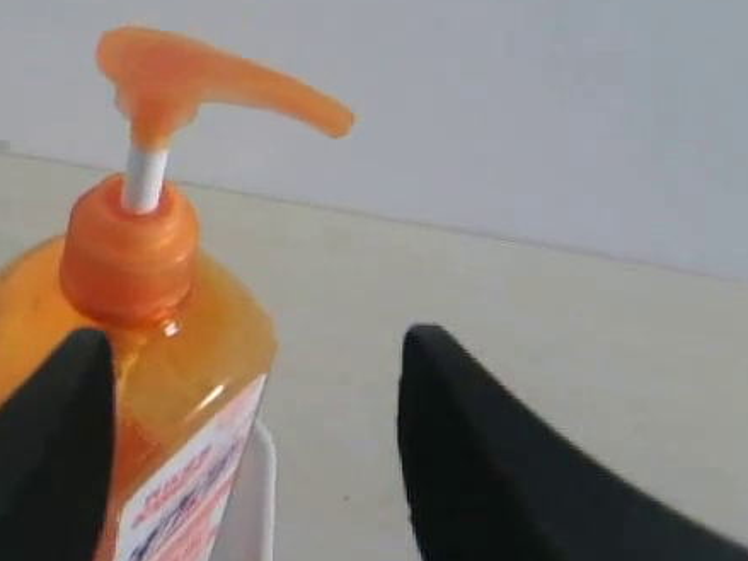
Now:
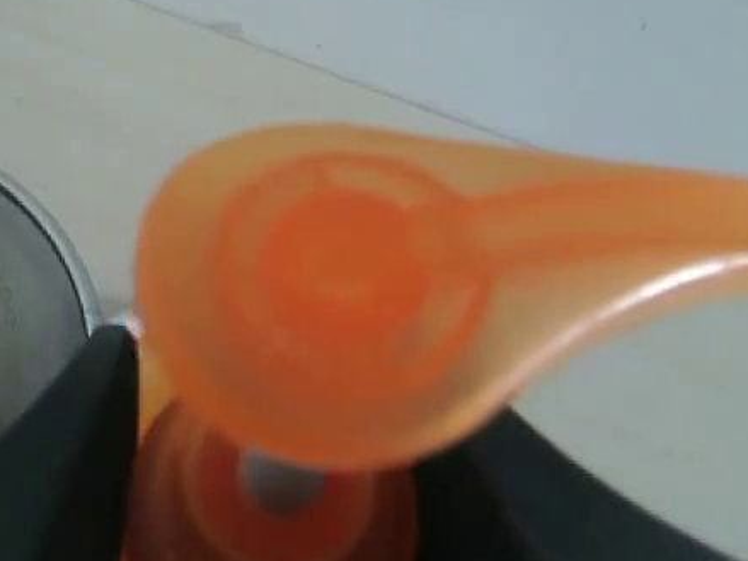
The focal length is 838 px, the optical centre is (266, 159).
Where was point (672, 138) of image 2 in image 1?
[349, 168]
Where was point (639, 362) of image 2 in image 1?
[351, 330]
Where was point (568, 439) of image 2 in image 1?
[302, 391]
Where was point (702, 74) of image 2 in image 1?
[351, 115]
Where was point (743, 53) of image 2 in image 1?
[371, 95]
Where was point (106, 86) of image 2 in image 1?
out of view
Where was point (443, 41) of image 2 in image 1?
hidden
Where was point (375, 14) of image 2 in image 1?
[114, 113]
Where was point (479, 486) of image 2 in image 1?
on the gripper
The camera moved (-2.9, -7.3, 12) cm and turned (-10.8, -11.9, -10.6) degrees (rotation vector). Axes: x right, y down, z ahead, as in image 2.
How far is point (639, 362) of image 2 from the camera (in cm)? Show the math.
Same point in image 1: (351, 330)
Lens distortion: small
With the camera's turn undone = (351, 330) rotated by (10.8, 11.9, 10.6) degrees = (509, 203)
Shift in y = 203 − 362 = -159 px
Pixels from centre = 203 − 159 = 44 px
Depth = (focal length × move down − pixels from centre × move ahead) / shift = (838 × (-7.3) − 44 × 12) / (-159) = (-6117.4 − 528) / (-159) = -6645.4 / (-159) = 41.8 cm
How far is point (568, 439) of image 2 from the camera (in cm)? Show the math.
Same point in image 1: (302, 391)
Lens distortion: small
With the camera's turn undone = (302, 391) rotated by (10.8, 11.9, 10.6) degrees = (447, 250)
Shift in y = 250 − 439 = -189 px
Pixels from centre = 250 − 159 = 91 px
Depth = (focal length × move down − pixels from centre × move ahead) / shift = (838 × (-7.3) − 91 × 12) / (-189) = (-6117.4 − 1092) / (-189) = -7209.4 / (-189) = 38.1 cm
